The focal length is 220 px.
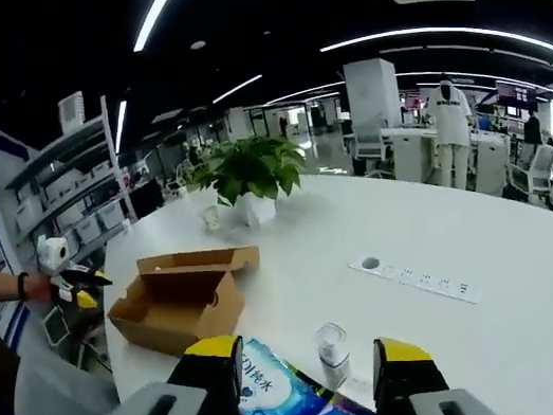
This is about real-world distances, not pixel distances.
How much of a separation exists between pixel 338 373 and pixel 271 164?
0.58 meters

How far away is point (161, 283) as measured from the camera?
473 millimetres

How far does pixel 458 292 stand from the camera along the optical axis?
11.29 inches

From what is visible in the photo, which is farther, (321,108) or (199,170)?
(321,108)

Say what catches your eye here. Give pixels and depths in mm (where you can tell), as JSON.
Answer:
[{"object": "blue tissue pack", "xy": [275, 397], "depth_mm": 176}, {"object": "box", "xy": [180, 300], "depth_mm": 479}, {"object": "small clear cup", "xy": [331, 349]}]

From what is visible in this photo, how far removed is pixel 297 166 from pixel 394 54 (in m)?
5.43

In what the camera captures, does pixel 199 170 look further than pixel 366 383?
Yes

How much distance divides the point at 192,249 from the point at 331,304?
548 mm

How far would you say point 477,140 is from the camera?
1786 mm

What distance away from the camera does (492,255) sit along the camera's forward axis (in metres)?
0.33

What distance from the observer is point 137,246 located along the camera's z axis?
37.73 inches

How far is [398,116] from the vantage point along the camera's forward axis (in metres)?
4.48

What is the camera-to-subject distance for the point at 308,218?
0.74m

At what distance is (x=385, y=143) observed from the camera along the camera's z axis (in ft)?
9.42

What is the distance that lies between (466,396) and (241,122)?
6.36 meters

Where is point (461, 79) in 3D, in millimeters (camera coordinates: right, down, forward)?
(4400, -3519, 3503)

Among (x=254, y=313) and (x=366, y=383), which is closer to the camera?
(x=366, y=383)

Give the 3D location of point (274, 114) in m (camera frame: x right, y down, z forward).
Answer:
(-0.117, -2.493, 5.660)
